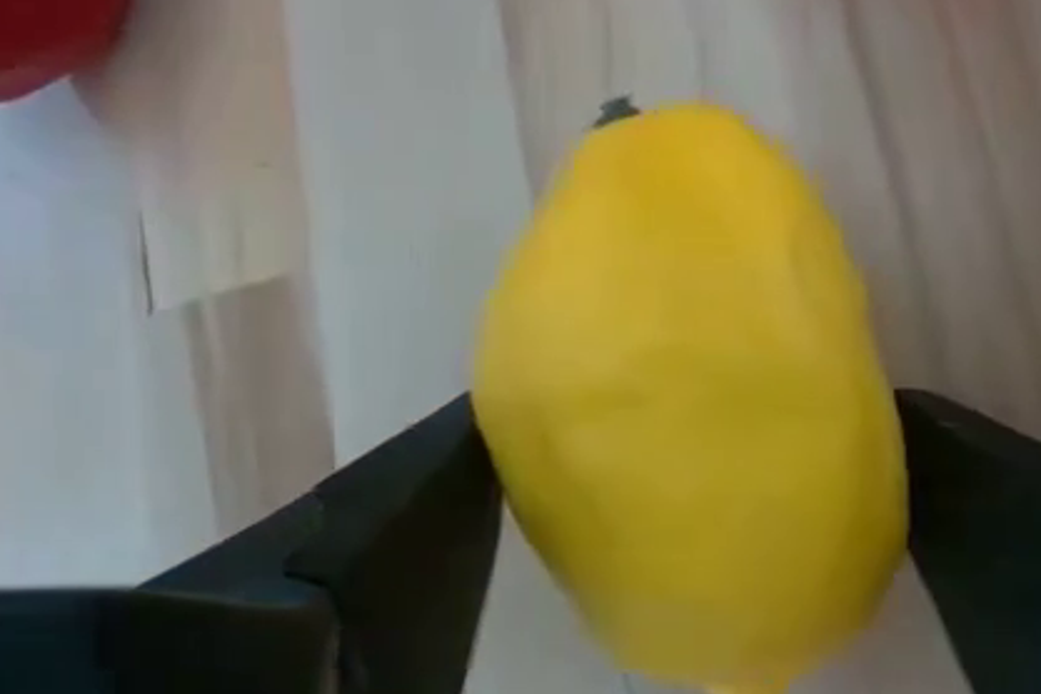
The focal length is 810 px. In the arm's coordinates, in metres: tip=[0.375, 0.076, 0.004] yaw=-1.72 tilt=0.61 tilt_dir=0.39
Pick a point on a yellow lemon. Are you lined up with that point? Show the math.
Yellow lemon: pixel (687, 405)
Spot straight below the gripper: (696, 429)
Offset right in the picture ≈ 0.007 m
Offset up in the picture ≈ 0.003 m
Picture right, in the arm's axes = (cos(yaw), sin(yaw)) = (cos(-1.72), sin(-1.72)) = (-0.149, -0.989)
Picture up, in the arm's axes = (-sin(yaw), cos(yaw)) = (0.989, -0.149)
Move = offset right · picture right + offset up · picture up = 0.007 · (-0.149, -0.989) + 0.003 · (0.989, -0.149) = (0.002, -0.007) m
Goal = tip + move = (0.375, 0.076) + (0.002, -0.007) = (0.377, 0.069) m
Length of the move = √(0.002² + (-0.007)²) = 0.007 m
Lined up (within 0.02 m)? 0.007 < 0.02, so yes
